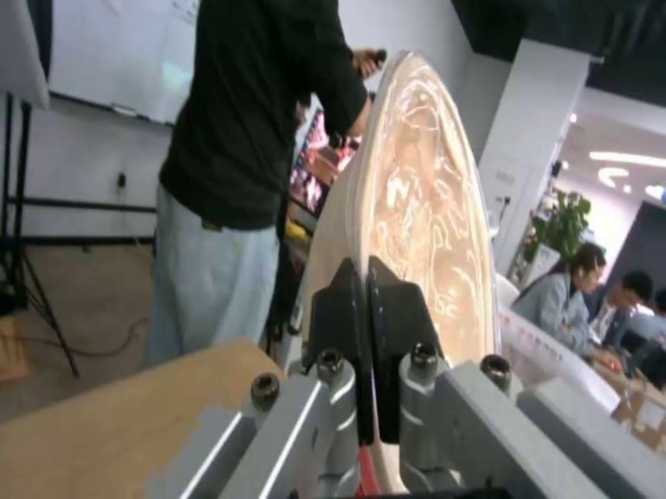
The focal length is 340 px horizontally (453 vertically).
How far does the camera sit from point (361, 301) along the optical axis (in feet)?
0.42

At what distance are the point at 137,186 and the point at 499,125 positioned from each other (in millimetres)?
4437

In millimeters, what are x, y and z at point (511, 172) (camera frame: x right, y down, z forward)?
(2431, -847, 4590)

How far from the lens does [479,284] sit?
0.23 metres

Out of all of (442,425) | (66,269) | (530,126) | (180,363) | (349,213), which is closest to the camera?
(442,425)

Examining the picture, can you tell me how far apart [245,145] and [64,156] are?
6.809 feet

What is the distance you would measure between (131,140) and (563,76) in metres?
4.91

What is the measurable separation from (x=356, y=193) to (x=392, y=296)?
4.4 centimetres

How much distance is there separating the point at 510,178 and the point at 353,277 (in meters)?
5.13

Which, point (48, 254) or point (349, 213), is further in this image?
point (48, 254)

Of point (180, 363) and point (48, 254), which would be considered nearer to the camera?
point (180, 363)

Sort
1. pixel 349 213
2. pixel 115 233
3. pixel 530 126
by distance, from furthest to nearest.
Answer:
pixel 530 126 → pixel 115 233 → pixel 349 213

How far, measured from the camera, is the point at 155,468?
448mm

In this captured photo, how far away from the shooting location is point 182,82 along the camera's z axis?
238.9cm

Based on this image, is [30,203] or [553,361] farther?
[30,203]

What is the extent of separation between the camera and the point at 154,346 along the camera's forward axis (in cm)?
97.0

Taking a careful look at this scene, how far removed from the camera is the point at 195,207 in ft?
2.66

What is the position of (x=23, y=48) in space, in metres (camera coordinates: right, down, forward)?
(-0.944, -0.473, 1.026)

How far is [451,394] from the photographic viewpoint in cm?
8.6

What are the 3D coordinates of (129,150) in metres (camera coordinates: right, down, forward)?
(-1.480, -0.574, 2.445)

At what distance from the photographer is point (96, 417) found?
0.47 metres

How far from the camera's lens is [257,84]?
77.1 cm

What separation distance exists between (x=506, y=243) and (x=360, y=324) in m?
5.07
